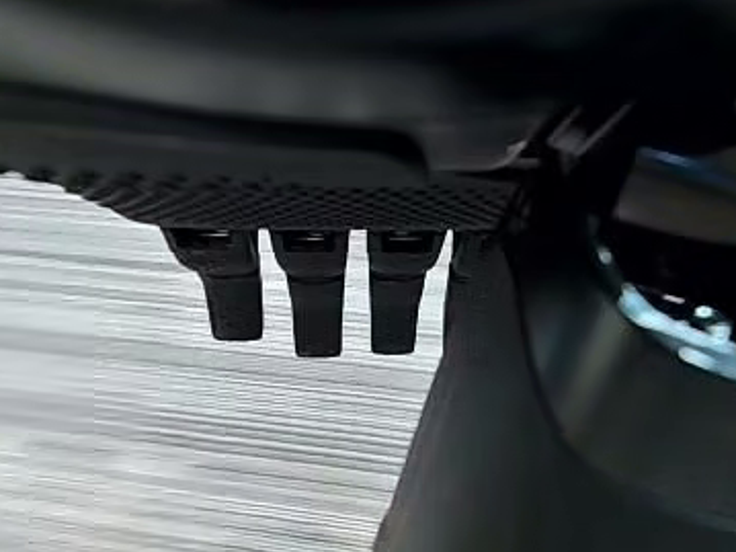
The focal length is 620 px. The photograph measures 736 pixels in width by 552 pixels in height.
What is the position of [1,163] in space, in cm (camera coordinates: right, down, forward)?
(-4.0, -1.2, 7.0)

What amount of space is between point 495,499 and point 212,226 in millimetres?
54

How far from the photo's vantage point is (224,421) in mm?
608

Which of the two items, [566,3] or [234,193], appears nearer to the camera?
[566,3]

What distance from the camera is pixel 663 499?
5.9cm

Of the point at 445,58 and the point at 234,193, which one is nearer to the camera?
the point at 445,58

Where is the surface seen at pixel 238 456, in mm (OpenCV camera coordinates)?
(-122, 171, 588)

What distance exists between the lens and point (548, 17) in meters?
0.053

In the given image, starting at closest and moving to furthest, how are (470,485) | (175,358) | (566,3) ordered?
(566,3) < (470,485) < (175,358)

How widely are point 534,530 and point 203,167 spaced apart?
5.4cm

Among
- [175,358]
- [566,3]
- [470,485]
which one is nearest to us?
[566,3]

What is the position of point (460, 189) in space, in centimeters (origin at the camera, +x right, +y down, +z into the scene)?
(1.0, -1.0, 7.0)

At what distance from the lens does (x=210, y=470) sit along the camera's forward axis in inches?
23.03

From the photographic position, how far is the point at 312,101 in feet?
0.199

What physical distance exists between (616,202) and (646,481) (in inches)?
1.06

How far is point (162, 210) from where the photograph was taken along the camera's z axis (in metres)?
0.083

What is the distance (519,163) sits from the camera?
0.212ft

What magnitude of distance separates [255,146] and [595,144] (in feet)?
0.113

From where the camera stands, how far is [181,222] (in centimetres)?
8.8

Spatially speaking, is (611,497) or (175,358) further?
(175,358)

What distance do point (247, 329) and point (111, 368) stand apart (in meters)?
0.557

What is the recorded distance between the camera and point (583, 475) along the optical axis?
0.202ft
